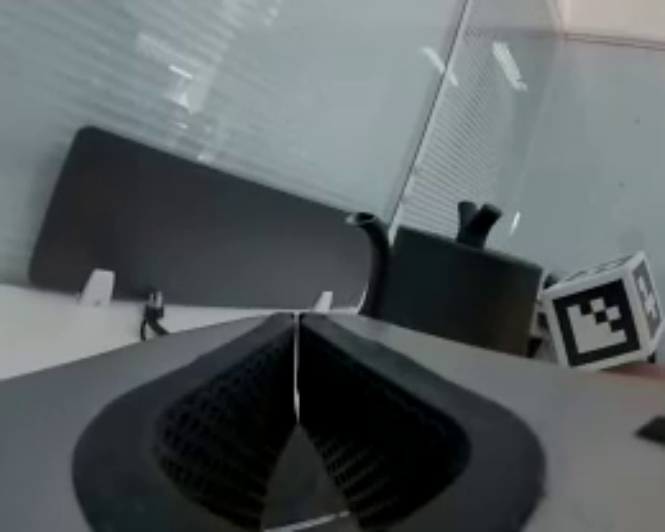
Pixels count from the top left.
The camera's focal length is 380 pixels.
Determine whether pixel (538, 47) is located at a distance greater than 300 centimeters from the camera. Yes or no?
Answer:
No.
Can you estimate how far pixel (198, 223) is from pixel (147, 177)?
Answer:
Approx. 12.6 centimeters.
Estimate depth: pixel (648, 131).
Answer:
Approx. 163.3 centimeters.
